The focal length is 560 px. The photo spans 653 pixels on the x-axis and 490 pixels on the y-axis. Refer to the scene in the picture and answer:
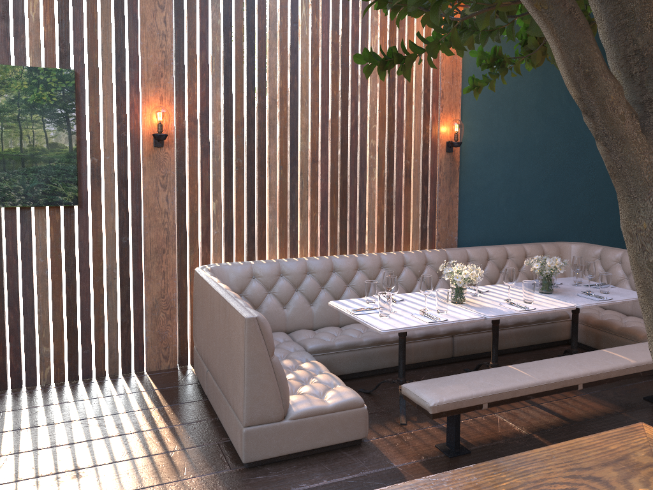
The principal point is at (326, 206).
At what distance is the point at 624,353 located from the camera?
384 cm

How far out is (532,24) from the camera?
0.74 meters

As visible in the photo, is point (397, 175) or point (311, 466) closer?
point (311, 466)

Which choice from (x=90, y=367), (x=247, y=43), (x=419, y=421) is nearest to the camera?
(x=419, y=421)

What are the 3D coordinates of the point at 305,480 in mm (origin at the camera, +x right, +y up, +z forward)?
(-110, -1449, 2987)

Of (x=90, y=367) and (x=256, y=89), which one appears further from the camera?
(x=256, y=89)

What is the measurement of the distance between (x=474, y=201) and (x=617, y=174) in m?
5.52

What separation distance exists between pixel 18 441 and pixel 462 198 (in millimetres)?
4224

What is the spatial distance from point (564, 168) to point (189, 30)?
4.20 m

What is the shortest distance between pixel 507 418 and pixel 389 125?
2700 millimetres

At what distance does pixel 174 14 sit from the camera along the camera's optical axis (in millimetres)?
4414

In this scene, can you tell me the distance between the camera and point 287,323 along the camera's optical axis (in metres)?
4.64

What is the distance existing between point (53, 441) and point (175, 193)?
1966mm

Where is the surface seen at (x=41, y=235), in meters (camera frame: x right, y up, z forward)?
(-2.10, -0.21, 4.15)

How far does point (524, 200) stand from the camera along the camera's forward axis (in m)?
6.02

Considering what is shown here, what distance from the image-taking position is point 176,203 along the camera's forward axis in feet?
14.9

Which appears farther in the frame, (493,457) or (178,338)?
(178,338)

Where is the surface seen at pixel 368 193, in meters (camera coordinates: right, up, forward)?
(0.39, 0.12, 5.21)

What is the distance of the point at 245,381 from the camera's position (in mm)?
3031

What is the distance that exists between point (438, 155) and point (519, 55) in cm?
415

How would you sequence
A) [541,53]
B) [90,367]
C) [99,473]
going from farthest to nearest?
[90,367]
[99,473]
[541,53]

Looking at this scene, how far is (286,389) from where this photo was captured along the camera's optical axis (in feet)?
10.3

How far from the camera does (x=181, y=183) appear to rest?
14.8 feet
